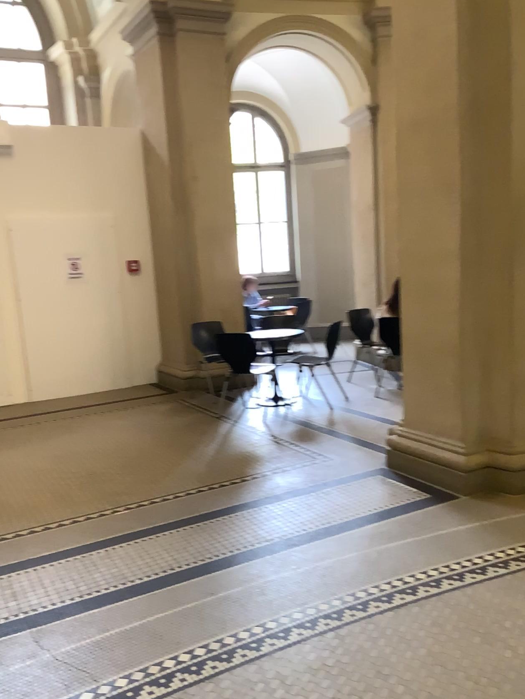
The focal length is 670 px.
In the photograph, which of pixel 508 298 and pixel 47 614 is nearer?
pixel 47 614

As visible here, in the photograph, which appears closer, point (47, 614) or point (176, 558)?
point (47, 614)

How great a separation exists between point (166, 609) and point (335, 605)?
718mm

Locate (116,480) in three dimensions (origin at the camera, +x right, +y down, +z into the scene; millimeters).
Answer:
(-1005, 902, 4588)

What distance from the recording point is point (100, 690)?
2300 millimetres

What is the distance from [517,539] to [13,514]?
2.87m

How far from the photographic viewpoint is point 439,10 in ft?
12.4

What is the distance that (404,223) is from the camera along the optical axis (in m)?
4.21

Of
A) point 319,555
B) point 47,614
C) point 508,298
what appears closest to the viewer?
point 47,614

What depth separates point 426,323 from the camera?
417cm

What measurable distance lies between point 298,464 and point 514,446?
147cm

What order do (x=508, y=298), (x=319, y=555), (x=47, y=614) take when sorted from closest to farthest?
(x=47, y=614) < (x=319, y=555) < (x=508, y=298)

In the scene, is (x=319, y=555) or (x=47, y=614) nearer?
(x=47, y=614)

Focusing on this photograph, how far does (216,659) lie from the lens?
2.44 m

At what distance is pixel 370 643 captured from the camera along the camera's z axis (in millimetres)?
2469

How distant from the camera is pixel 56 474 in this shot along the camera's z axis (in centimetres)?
480

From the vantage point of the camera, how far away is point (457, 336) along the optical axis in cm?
395

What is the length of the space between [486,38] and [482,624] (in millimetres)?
3044

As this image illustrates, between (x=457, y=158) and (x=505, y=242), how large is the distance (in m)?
0.55

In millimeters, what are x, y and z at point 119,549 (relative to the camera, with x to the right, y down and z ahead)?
(-745, 1043, 3468)

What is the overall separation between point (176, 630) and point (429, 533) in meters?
1.44

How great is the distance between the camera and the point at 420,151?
4003 millimetres

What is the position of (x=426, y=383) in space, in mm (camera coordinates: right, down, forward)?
(1041, 215, 4243)
